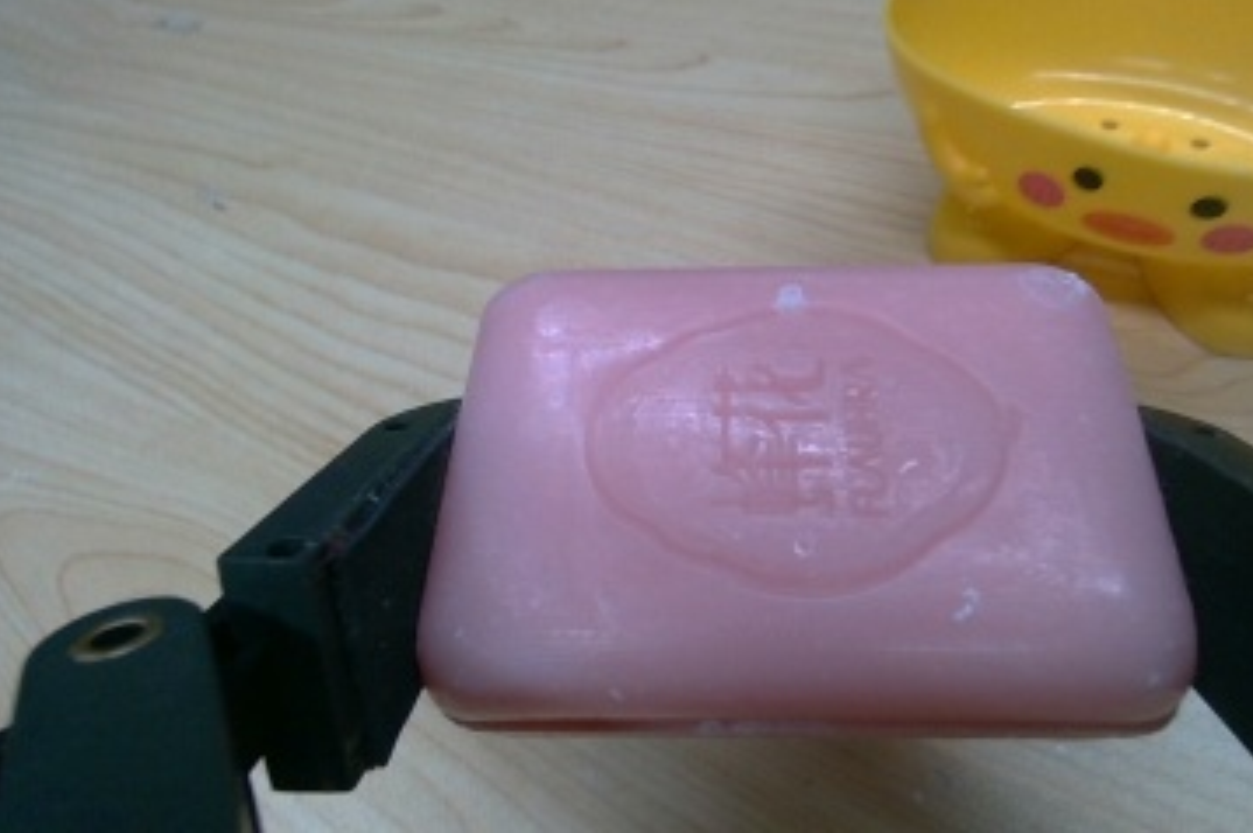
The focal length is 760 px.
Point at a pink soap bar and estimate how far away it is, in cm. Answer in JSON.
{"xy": [803, 523], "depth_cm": 7.3}
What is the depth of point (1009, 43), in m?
0.193
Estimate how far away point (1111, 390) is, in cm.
8.0
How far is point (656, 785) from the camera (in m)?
0.140
